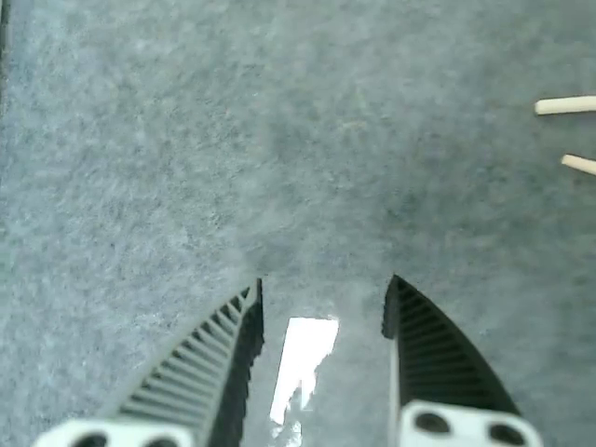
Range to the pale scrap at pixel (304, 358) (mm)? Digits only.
198
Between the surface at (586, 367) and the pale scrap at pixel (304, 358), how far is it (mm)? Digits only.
118
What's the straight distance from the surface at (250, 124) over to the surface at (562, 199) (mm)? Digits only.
139
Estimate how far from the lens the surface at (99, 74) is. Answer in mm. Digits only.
216
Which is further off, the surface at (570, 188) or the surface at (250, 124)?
surface at (250, 124)
